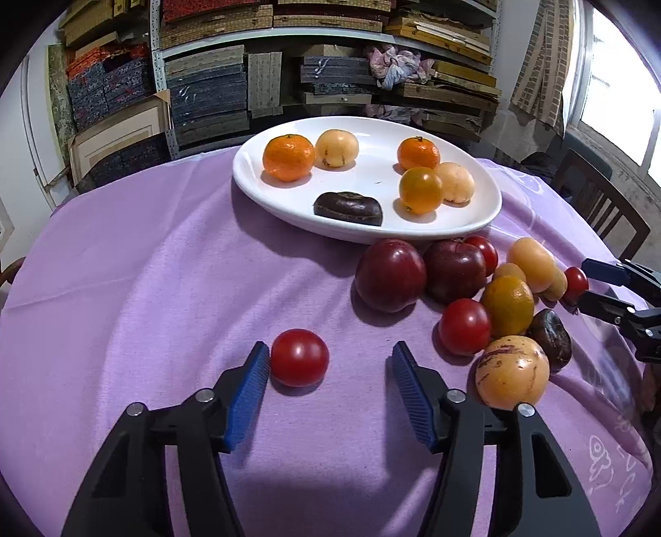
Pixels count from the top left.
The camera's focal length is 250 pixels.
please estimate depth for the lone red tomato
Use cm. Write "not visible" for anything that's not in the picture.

10.6 cm

